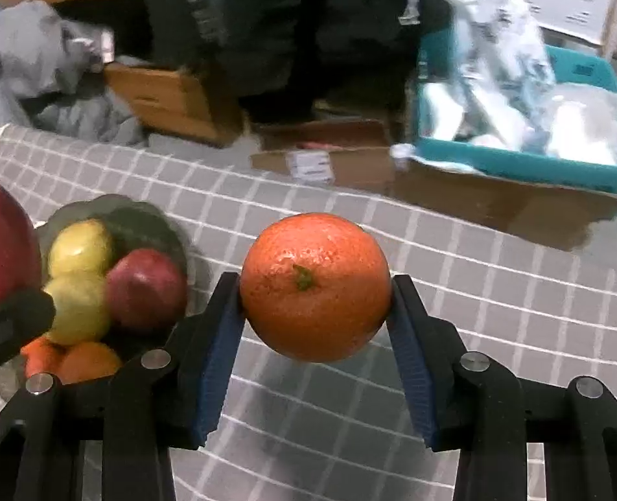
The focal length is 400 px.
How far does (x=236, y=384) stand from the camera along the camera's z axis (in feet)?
0.954

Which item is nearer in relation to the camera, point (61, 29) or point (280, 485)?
point (280, 485)

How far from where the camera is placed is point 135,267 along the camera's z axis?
0.295m

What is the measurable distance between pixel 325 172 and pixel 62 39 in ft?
2.133

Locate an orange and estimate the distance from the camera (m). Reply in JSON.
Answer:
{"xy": [316, 285], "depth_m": 0.100}

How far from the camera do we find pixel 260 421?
0.899ft

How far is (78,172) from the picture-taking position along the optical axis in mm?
441

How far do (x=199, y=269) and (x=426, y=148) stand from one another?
30.0 centimetres

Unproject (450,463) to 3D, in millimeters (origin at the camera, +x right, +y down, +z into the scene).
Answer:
(105, 168, 263)

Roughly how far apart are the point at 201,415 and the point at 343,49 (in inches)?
24.39

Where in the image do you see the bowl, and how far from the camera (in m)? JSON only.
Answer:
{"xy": [164, 227], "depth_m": 0.350}

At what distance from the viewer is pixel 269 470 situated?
0.842 feet

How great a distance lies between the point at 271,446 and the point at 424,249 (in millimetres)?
208

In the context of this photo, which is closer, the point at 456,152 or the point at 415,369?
the point at 415,369

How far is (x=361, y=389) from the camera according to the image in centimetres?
29.2

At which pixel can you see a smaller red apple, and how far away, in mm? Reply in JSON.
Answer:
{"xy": [146, 288], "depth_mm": 292}

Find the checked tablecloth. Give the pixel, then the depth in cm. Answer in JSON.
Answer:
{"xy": [527, 337], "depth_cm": 30.4}

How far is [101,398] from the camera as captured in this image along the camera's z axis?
0.071 metres

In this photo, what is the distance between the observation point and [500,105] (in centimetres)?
47.0

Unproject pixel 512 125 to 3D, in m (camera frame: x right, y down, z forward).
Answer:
(0.277, -0.160, 0.469)

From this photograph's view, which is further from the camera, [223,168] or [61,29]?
[61,29]
